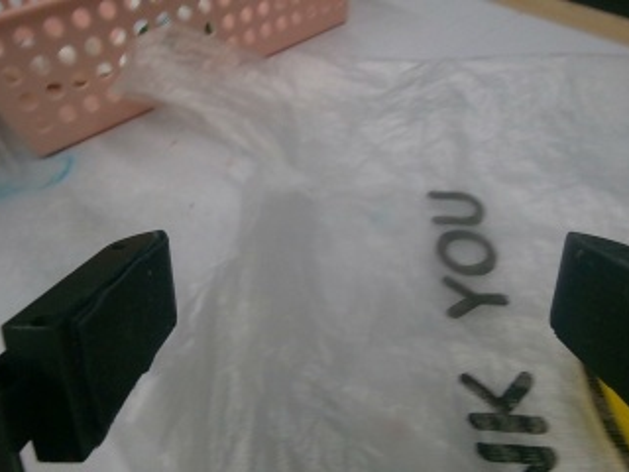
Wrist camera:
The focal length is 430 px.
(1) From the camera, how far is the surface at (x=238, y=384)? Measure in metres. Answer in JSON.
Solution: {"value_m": 0.166}
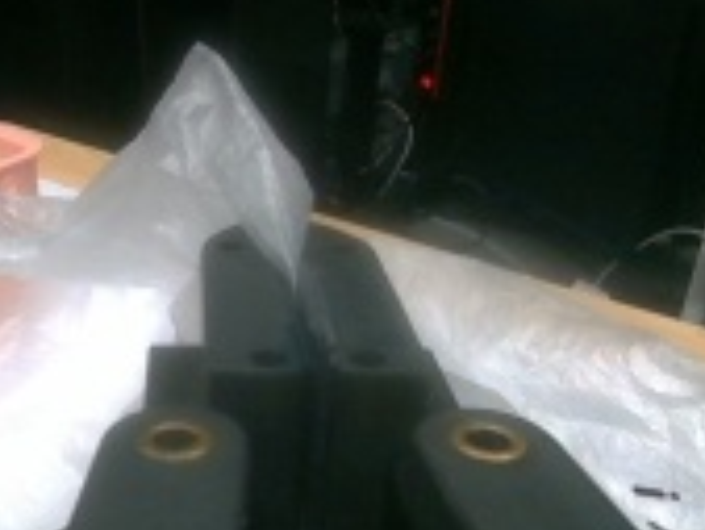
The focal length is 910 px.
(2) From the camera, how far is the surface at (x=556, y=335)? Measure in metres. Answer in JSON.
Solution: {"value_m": 0.439}
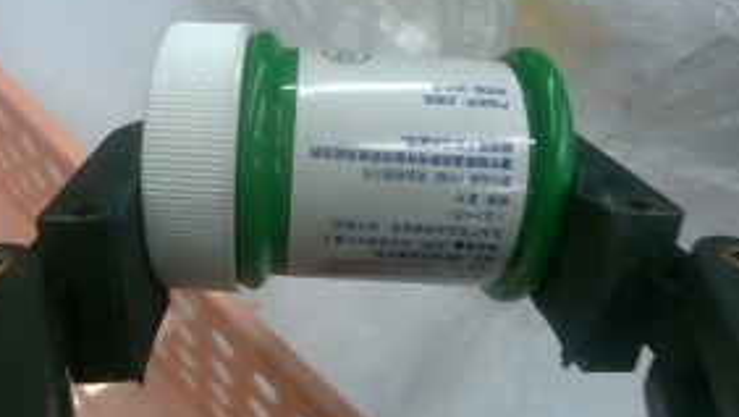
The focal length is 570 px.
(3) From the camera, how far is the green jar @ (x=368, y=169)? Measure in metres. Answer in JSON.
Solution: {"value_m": 0.069}
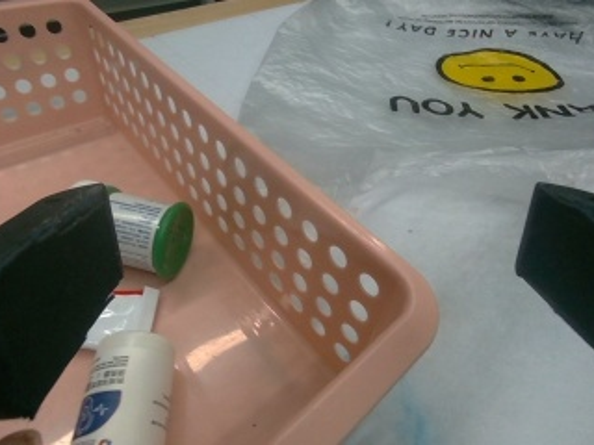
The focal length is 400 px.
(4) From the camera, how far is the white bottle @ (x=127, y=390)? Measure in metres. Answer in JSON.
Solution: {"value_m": 0.142}
